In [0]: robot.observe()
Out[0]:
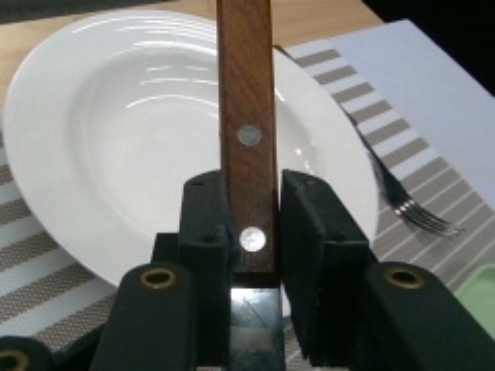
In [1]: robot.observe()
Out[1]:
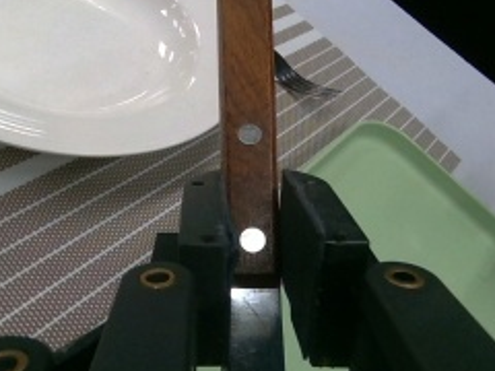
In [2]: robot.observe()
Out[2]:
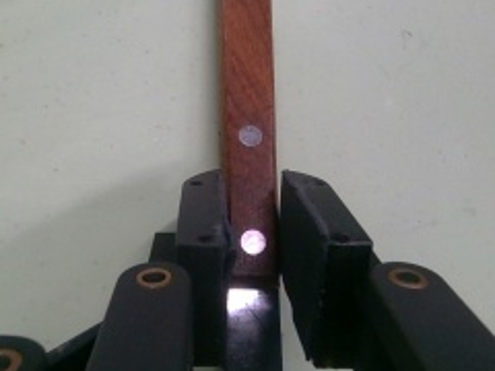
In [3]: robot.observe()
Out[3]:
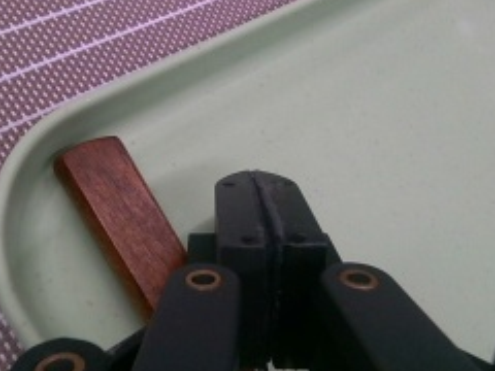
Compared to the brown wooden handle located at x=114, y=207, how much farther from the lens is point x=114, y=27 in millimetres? 35
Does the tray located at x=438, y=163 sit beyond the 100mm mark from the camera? yes
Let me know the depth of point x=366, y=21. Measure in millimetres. 166
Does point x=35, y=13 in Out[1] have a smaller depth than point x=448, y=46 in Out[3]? no
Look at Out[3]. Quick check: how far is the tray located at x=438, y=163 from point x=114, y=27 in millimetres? 110
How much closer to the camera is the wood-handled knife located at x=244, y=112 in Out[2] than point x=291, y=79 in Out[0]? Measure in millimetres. 209
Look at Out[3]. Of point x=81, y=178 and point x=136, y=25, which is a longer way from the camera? point x=136, y=25
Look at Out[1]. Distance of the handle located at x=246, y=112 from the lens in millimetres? 104
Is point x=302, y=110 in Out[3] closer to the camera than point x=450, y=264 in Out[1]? yes
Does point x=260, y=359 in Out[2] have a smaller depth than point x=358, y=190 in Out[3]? yes
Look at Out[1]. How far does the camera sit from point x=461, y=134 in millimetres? 397
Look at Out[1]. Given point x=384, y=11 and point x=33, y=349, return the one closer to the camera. point x=33, y=349
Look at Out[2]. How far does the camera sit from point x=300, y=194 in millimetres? 89
